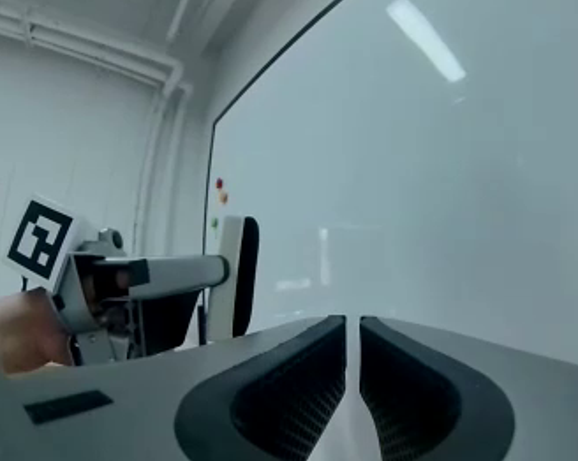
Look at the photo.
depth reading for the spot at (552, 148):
13.5 cm
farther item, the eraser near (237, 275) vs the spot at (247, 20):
the spot at (247, 20)
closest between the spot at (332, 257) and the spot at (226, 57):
the spot at (332, 257)
